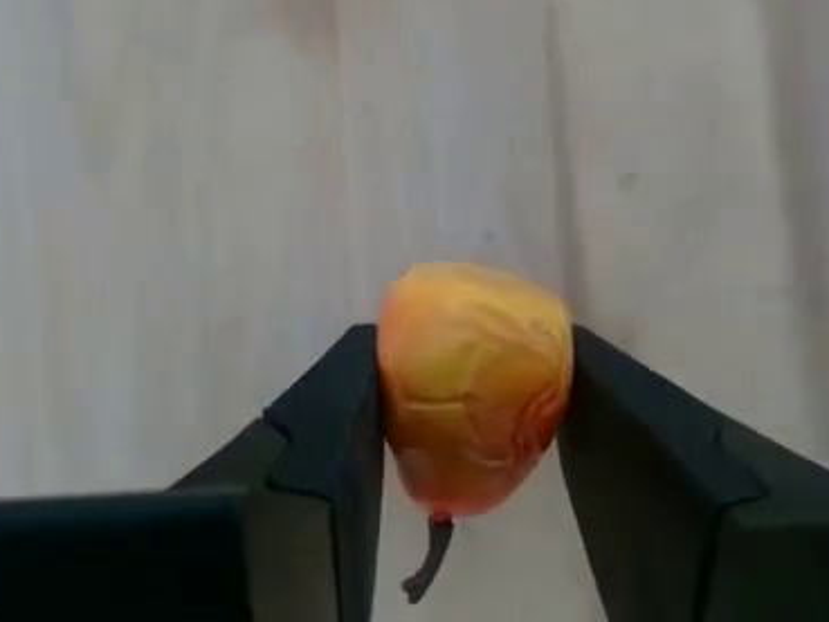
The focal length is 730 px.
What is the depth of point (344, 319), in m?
0.16
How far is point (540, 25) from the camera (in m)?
0.16
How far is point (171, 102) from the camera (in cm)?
16.7
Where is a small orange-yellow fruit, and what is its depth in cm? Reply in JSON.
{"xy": [470, 382], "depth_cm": 8.8}
